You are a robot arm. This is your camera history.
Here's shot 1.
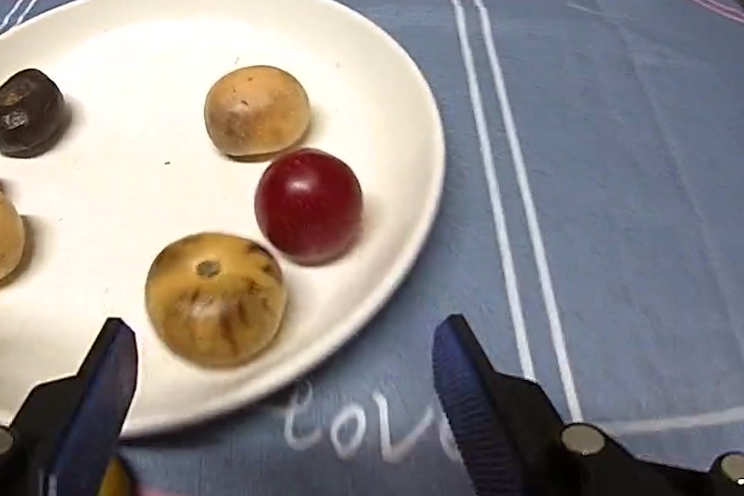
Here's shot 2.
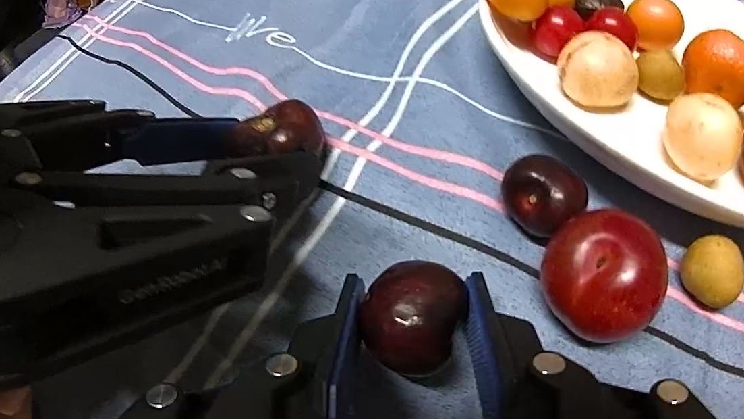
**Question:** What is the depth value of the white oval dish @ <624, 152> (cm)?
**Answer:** approx. 12.9 cm

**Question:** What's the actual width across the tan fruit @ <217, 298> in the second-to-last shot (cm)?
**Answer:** approx. 4.4 cm

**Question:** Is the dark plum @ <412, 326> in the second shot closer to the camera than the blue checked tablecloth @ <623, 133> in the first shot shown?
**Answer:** yes

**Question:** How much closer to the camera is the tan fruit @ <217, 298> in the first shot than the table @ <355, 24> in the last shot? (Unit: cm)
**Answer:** 8.3 cm

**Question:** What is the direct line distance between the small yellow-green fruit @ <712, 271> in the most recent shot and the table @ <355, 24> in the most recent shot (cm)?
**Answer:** approx. 23.4 cm

